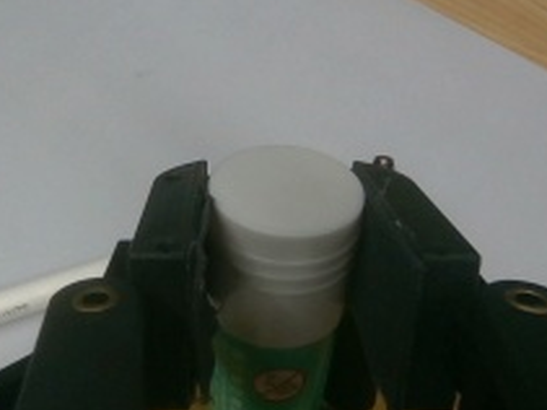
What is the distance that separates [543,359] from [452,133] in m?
0.223

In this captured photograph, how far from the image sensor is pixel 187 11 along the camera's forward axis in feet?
1.014

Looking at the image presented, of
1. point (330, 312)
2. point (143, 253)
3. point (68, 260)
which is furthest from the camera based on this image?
point (68, 260)

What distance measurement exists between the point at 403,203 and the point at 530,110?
0.749ft

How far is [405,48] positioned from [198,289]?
0.258 metres

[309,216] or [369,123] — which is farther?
[369,123]

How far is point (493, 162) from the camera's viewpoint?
0.267 metres

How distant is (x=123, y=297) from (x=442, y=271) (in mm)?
41

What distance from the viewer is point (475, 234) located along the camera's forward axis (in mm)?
246

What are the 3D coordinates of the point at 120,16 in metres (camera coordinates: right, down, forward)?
(-0.086, -0.105, 0.305)

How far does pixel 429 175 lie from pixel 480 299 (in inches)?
7.56

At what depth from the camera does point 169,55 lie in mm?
291

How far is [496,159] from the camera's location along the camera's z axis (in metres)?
0.267

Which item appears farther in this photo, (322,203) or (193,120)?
(193,120)

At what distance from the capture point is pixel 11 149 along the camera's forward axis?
0.253 m

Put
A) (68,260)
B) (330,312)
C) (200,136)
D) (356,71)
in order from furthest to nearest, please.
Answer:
(356,71) > (200,136) > (68,260) > (330,312)

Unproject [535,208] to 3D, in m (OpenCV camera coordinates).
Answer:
(0.112, 0.001, 0.255)

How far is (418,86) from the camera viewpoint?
0.948ft

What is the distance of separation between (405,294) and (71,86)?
0.795 feet

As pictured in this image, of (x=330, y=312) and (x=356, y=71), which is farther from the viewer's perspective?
(x=356, y=71)

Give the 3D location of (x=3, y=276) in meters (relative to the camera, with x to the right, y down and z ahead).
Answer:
(-0.109, 0.029, 0.220)

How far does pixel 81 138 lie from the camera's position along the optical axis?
0.848ft

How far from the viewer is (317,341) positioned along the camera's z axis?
95mm
